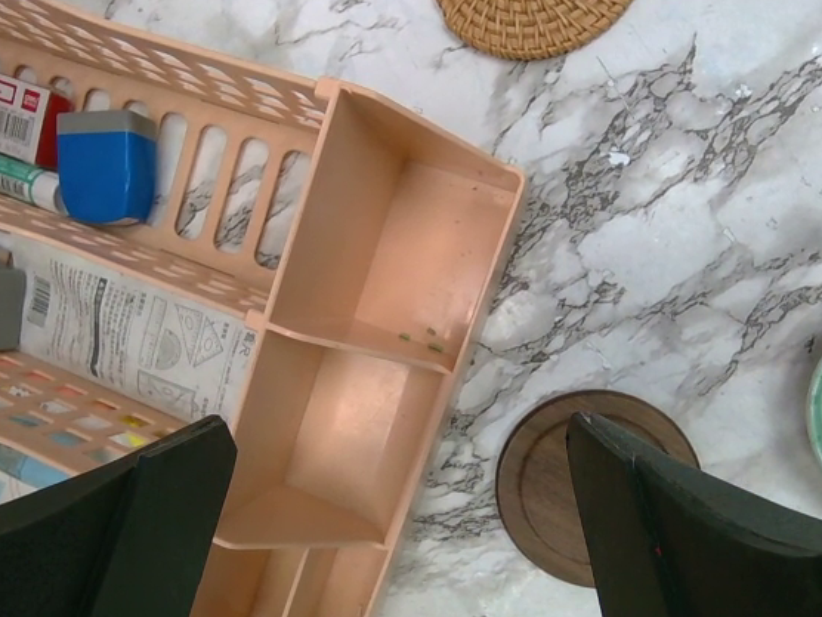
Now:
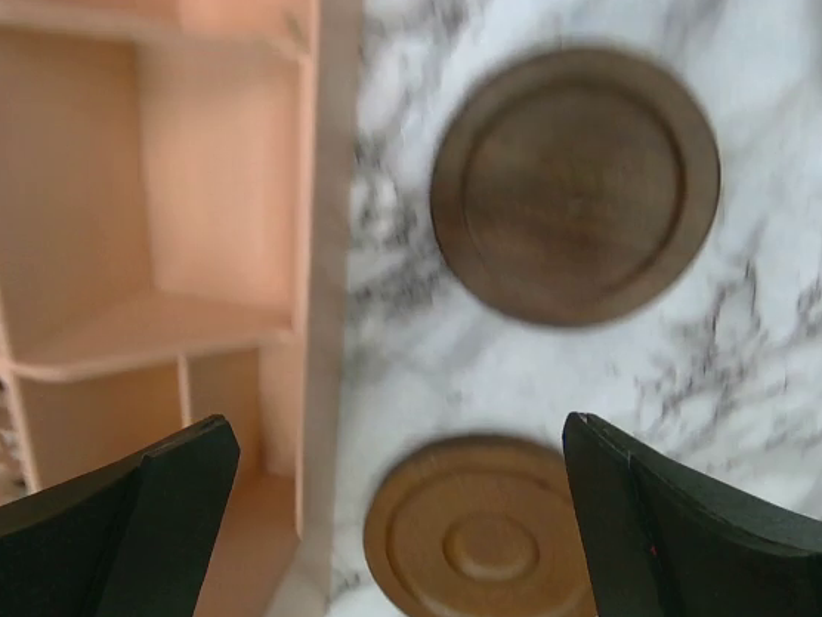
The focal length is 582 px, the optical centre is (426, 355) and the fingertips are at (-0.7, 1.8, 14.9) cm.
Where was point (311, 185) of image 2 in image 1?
[428, 449]
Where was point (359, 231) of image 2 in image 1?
[438, 474]
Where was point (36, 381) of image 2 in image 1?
[217, 545]
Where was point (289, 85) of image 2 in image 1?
[432, 383]
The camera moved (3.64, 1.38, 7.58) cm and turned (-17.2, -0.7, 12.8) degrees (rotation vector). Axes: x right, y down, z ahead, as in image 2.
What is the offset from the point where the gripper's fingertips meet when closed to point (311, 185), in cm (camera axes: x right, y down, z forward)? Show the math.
Match in image 1: (428, 449)
Lens distortion: small
Corrected for the turn = (428, 449) rotated by (17.2, 0.7, -12.8) degrees = (436, 271)
Shift in x = 436 - 311 = 125 px
Pixels from centre = 436 - 426 = 10 px
Depth = (focal length · move right - pixels from centre · move ahead) / shift = (582 · 3.64 - 10 · 7.58) / 125 = (2118.48 - 75.8) / 125 = 2042.68 / 125 = 16.3 cm
Right of the camera = (x - centre x) · depth / focal length = (311 - 426) · 16.3 / 582 = -3.2 cm
Down from the camera = (y - centre y) · depth / focal length = (185 - 355) · 16.3 / 582 = -4.8 cm
From the fingertips = (right, down, depth) - fingertips = (-3.2, -4.8, 16.3) - (-0.7, 1.8, 14.9) = (-2.5, -6.6, 1.4) cm
Between the fingers? no
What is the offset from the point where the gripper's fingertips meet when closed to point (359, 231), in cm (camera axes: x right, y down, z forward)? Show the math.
Match in image 1: (438, 474)
Lens distortion: small
Corrected for the turn = (438, 474) rotated by (17.2, 0.7, -12.8) degrees = (451, 293)
Shift in x = 451 - 359 = 92 px
Pixels from centre = 451 - 426 = 25 px
Depth = (focal length · move right - pixels from centre · move ahead) / shift = (582 · 3.64 - 25 · 7.58) / 92 = (2118.48 - 189.5) / 92 = 1928.98 / 92 = 21.0 cm
Right of the camera = (x - centre x) · depth / focal length = (359 - 426) · 21.0 / 582 = -2.4 cm
Down from the camera = (y - centre y) · depth / focal length = (231 - 355) · 21.0 / 582 = -4.5 cm
From the fingertips = (right, down, depth) - fingertips = (-2.4, -4.5, 21.0) - (-0.7, 1.8, 14.9) = (-1.7, -6.3, 6.1) cm
Between the fingers? no
